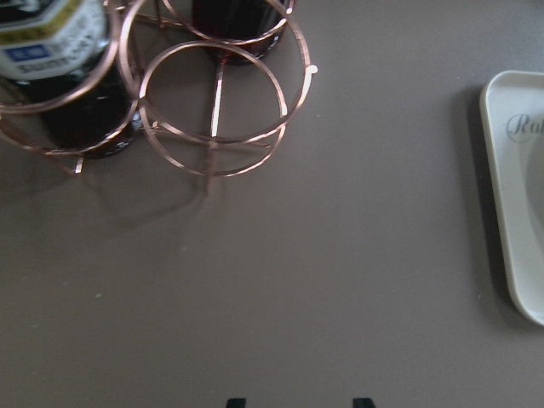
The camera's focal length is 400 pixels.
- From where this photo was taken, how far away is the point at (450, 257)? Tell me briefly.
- 36.1 cm.
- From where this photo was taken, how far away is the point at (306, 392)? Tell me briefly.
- 33.6 cm.
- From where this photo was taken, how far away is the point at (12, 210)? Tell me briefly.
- 32.2 cm.
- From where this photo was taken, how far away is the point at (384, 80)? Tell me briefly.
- 38.3 cm.
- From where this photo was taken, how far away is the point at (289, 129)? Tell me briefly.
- 36.3 cm.
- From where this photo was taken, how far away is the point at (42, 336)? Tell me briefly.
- 32.8 cm.
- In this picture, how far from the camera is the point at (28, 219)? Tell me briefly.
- Depth: 32.3 cm.
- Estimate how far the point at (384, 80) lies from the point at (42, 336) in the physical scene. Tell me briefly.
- Roughly 38.2 cm in a straight line.
